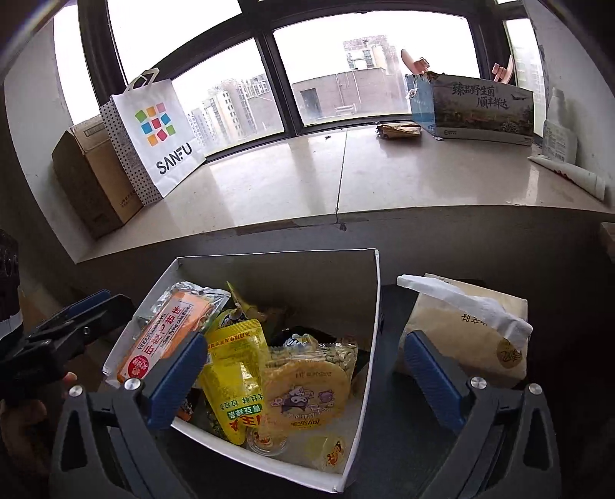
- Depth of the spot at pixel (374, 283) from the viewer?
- ~24.1 cm.
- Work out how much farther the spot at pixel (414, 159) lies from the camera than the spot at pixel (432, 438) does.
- ~17.9 cm.
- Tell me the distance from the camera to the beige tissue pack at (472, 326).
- ~16.5 cm.
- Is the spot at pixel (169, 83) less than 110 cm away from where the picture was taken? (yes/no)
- Yes.
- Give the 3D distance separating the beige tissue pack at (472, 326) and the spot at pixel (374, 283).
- ~11.2 cm.
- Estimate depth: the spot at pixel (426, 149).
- ~37.2 cm.
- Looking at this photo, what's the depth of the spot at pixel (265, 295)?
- ~30.9 cm.
